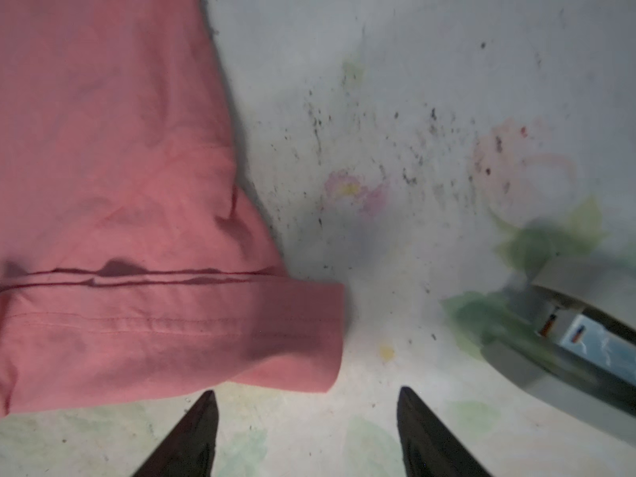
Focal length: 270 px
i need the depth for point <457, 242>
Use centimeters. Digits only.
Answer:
11.8
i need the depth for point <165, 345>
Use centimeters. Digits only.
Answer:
12.6
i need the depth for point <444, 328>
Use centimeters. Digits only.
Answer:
12.2
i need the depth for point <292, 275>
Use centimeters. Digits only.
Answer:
12.6
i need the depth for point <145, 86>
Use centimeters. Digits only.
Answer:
12.1
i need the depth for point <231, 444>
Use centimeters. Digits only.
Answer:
13.7
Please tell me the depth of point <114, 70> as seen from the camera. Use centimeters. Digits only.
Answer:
12.3
